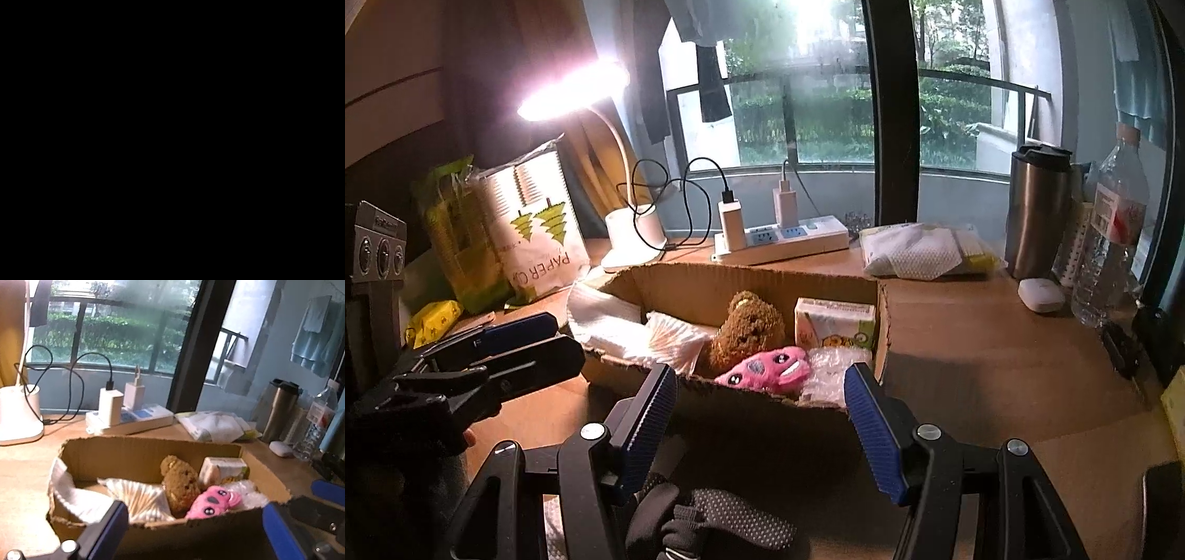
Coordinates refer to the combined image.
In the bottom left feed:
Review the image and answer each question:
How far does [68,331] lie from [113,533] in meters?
0.533

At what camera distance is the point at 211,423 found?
0.467 metres

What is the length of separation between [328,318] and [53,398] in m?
1.928

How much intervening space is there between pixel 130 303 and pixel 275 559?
0.612 metres

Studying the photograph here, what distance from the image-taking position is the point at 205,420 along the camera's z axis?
0.481m

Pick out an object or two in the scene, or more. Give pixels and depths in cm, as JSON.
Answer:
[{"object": "pink plush", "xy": [213, 503], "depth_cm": 22.6}, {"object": "brown teddy bear", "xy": [180, 484], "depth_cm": 24.9}, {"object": "open cardboard box", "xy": [158, 531], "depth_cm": 15.8}]

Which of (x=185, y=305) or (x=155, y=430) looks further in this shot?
(x=185, y=305)

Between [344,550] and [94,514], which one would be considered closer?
[94,514]

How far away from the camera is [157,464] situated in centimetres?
28.3

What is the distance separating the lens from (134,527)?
148 mm

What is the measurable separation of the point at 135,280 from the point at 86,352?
0.746ft

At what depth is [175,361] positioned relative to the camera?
2.025 feet

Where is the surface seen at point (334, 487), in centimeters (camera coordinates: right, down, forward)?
(16.0, 6.2, 15.7)

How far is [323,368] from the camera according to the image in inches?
55.50

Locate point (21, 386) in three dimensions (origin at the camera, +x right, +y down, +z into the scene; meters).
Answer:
(-0.283, -0.073, 0.320)

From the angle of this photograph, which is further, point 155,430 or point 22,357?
point 155,430

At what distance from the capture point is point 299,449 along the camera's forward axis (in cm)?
47.3

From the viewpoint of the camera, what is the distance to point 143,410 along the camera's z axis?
47.0 centimetres
